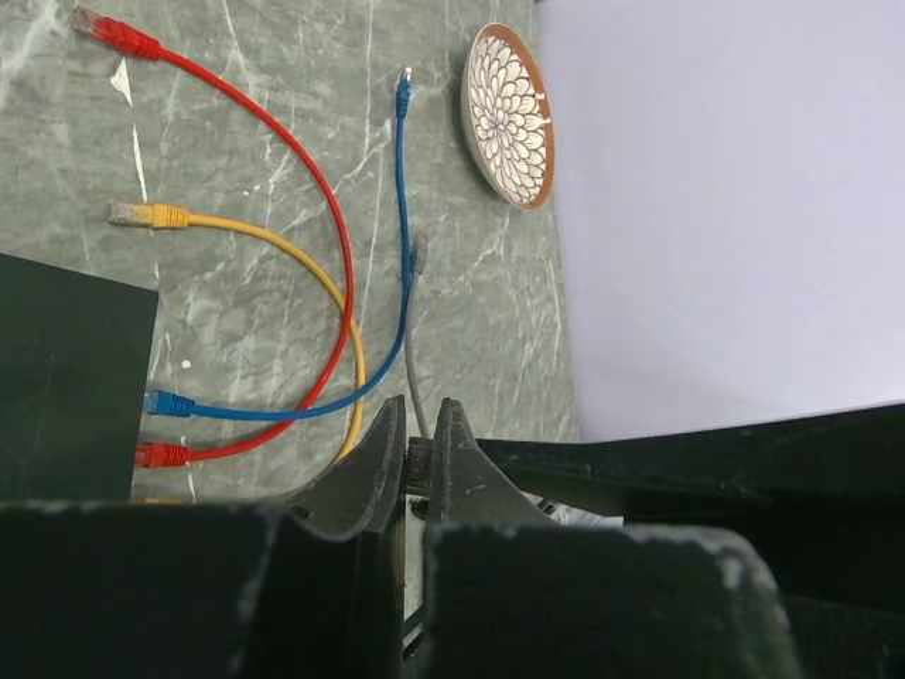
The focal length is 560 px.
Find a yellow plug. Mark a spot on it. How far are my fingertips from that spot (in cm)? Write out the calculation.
Where the fingertips would meet: pixel (428, 409), depth ≈ 14.9 cm
Yellow plug: pixel (159, 215), depth ≈ 30.8 cm
Ahead = object depth − fingertip depth = 30.8 − 14.9 = 15.9 cm
Right of the fingertips ≈ -15.7 cm
Down from the fingertips ≈ -8.9 cm
Distance = √(ahead² + right² + down²) = √(15.9² + (-15.7)² + (-8.9)²) = 24.1 cm
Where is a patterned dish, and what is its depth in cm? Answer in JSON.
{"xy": [506, 123], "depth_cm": 66.4}
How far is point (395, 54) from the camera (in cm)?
50.9
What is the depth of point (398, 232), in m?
0.501
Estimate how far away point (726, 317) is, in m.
0.737
